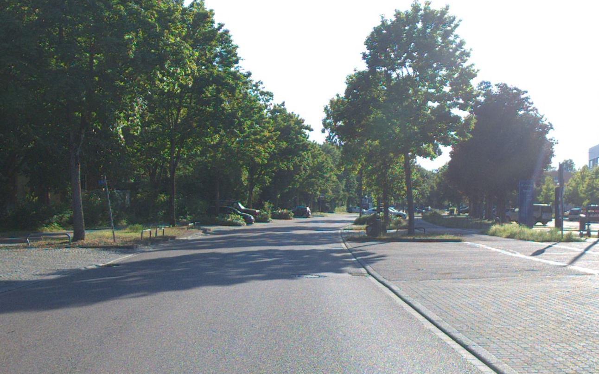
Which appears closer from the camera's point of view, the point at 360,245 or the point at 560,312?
the point at 560,312

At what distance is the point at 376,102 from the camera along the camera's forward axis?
3403cm

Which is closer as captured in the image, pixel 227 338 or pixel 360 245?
pixel 227 338

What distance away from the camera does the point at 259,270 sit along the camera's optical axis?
18.7 meters

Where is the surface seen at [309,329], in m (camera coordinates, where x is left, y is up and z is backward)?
(-0.13, -1.75, -9.57)

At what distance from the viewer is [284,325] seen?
385 inches

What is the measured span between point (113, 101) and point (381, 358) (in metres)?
21.3

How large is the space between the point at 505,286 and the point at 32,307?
342 inches

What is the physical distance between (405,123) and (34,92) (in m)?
17.7

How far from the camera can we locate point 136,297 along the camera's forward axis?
1270cm

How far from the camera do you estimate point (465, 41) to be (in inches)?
1415

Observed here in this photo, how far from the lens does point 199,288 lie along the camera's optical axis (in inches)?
555

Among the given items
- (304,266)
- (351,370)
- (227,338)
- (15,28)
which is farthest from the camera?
(15,28)

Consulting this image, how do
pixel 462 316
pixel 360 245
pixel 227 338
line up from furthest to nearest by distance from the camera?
pixel 360 245, pixel 462 316, pixel 227 338

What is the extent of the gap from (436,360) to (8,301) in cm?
813

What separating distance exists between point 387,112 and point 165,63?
36.9 ft

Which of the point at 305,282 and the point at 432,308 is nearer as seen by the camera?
the point at 432,308

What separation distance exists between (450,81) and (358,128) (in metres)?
4.76

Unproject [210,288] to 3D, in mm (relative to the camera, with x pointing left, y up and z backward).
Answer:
(1692, -1828, -14144)

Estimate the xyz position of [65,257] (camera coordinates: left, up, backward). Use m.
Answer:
(7.14, -2.06, -22.89)

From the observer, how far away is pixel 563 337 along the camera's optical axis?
8.92 meters

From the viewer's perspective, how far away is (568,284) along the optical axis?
14657 millimetres

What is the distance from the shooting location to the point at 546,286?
14.4 meters
